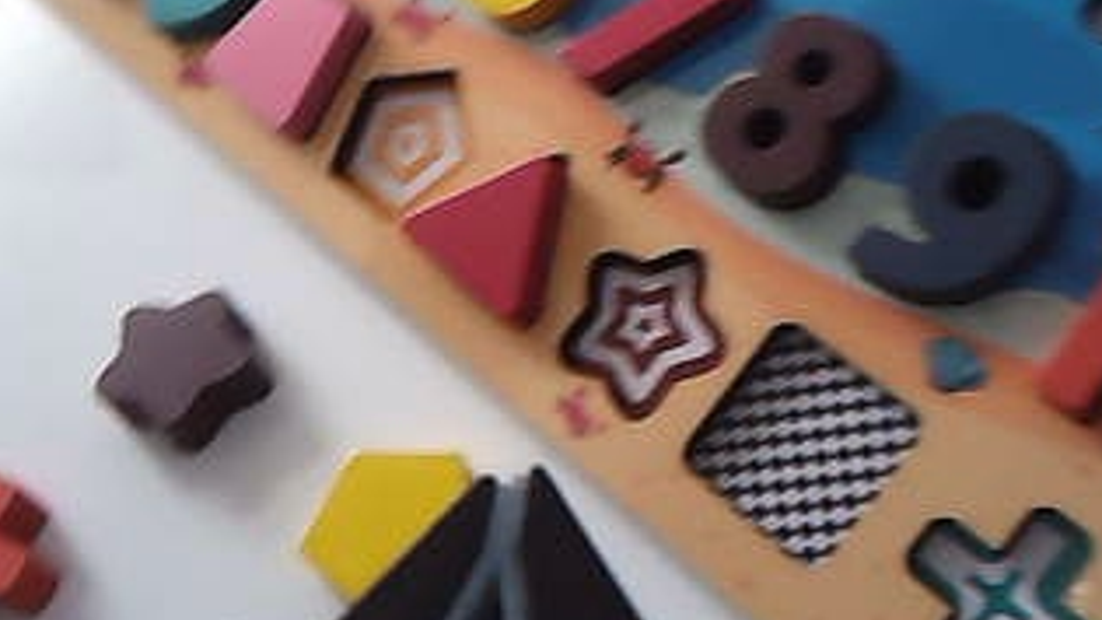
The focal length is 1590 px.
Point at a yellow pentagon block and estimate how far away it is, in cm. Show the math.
Location: (393, 492)
Edge pixels: (319, 568), (427, 453)
Apparent span = sqrt((427 - 319)^2 + (568 - 453)^2) = 158 px
Physical span: about 2.9 cm
Distance = focal length * physical span / apparent span = 1590 * 2.9 / 158 = 29.2 cm
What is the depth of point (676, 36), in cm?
31.5
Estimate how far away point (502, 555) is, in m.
0.119
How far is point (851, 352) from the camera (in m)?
0.282
